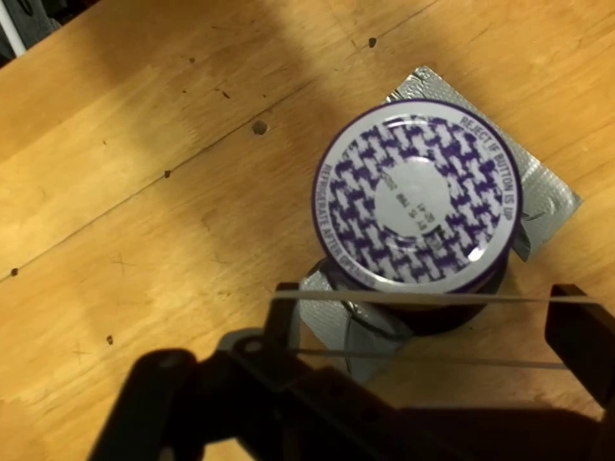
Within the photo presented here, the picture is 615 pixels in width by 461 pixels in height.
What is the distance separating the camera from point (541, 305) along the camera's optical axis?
25.2 cm

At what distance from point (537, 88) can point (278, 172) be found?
6.33 inches

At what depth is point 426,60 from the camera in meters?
0.282

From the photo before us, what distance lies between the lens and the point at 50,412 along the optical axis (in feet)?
1.008

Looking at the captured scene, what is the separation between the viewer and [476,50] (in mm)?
276

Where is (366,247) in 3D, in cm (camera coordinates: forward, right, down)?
(14.3, 1.8, 0.5)

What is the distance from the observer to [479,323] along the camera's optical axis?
0.258 metres

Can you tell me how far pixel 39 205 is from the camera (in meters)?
0.331

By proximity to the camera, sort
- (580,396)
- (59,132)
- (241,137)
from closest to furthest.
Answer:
(580,396), (241,137), (59,132)

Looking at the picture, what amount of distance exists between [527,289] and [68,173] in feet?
0.989

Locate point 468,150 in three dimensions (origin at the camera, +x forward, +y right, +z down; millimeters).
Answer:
(139, 49, -24)

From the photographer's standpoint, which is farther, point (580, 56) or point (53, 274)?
point (53, 274)

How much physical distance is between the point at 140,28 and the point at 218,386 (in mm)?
296

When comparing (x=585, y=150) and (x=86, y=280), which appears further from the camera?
(x=86, y=280)

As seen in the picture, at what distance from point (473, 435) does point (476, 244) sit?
0.212ft

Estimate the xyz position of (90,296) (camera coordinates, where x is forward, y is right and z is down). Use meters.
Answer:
(0.314, -0.140, 0.043)

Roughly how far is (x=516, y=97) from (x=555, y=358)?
14.9 cm

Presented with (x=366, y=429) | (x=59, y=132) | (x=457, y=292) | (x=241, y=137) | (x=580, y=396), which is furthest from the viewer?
(x=59, y=132)

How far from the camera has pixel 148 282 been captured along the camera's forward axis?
0.306 m

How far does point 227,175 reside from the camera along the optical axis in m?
0.304

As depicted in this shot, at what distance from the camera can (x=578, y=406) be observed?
24.1 cm

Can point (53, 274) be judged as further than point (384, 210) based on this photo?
Yes

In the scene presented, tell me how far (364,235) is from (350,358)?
0.479ft
